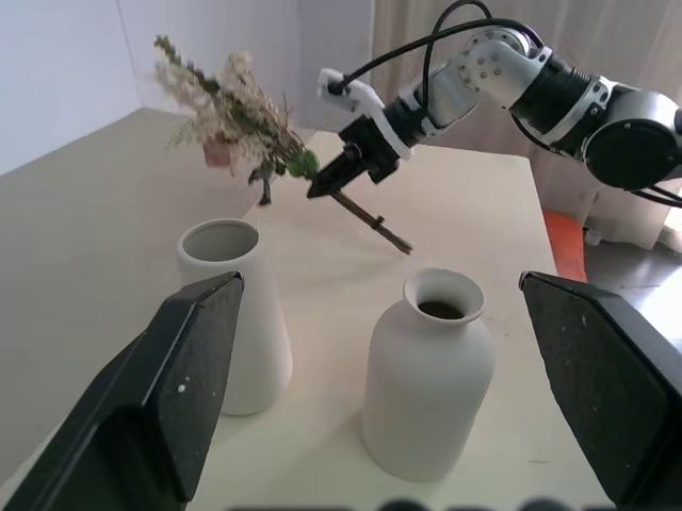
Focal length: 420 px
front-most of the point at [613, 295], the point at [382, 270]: point at [613, 295]
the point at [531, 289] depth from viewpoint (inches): 3.8
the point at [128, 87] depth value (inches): 33.4
